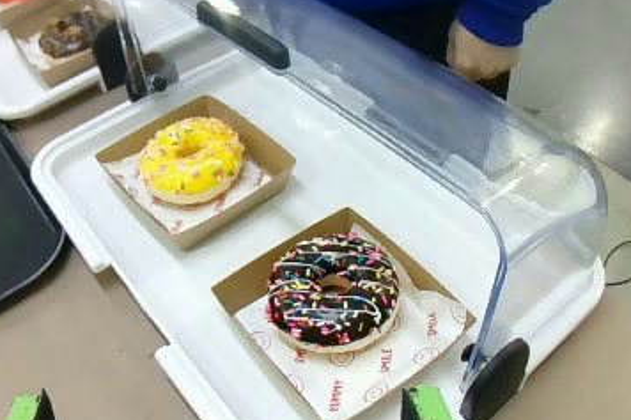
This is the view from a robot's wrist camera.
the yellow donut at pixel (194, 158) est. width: 0.090 meters
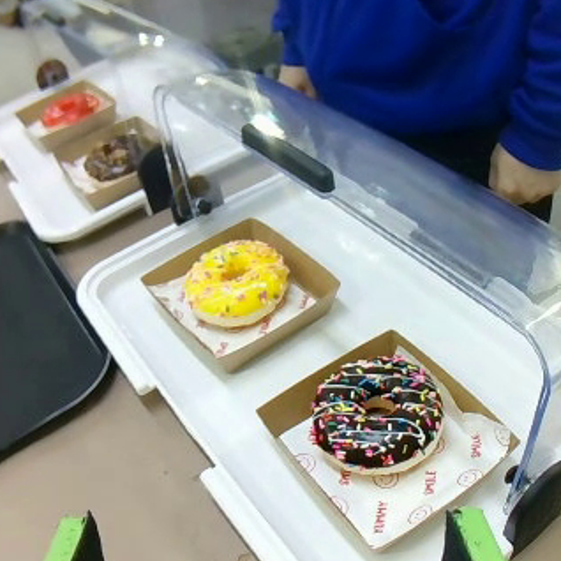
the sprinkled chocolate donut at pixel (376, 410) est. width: 0.089 meters
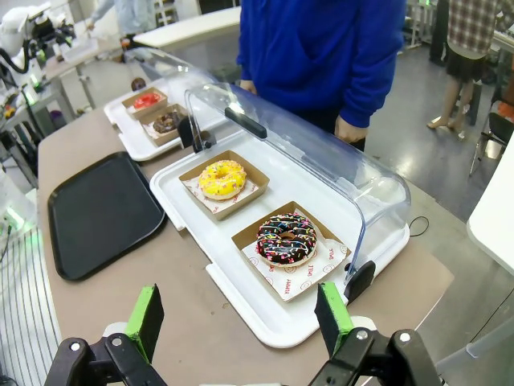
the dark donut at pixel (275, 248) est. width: 0.089 meters
